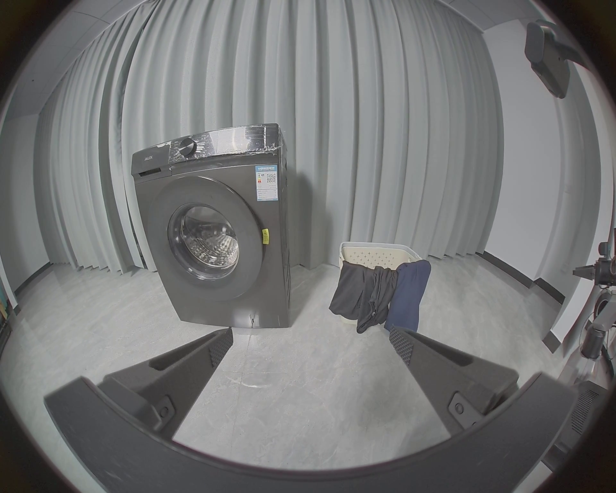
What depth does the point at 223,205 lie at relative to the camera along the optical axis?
47.6cm

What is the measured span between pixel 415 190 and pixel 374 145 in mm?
470

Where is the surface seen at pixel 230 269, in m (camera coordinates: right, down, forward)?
(-0.283, 0.086, 0.584)

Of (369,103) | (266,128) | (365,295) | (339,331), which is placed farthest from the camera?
(369,103)

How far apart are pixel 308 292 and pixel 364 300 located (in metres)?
0.461

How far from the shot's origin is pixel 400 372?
514 millimetres

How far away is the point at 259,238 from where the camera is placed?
513mm

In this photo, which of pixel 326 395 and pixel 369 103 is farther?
pixel 369 103

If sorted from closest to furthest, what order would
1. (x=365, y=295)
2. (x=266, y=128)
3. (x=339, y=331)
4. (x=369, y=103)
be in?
(x=266, y=128) < (x=365, y=295) < (x=339, y=331) < (x=369, y=103)

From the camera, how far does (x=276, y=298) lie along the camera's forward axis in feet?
2.168

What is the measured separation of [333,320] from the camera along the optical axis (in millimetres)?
808

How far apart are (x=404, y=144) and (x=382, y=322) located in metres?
1.137

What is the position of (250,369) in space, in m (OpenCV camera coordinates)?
(-0.227, 0.490, 0.550)

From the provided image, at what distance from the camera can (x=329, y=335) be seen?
720 millimetres

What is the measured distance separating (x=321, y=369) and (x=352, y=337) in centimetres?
21.5

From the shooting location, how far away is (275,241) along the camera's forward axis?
56.5 cm

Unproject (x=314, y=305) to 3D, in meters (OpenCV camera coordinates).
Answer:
(0.042, 0.335, 0.912)

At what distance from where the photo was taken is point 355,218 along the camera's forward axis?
118.3cm

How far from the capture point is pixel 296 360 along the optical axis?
60.1 cm

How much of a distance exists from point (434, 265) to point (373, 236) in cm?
68.2

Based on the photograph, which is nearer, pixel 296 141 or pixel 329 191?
pixel 296 141

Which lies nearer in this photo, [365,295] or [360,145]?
[365,295]

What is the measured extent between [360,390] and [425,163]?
4.565 feet
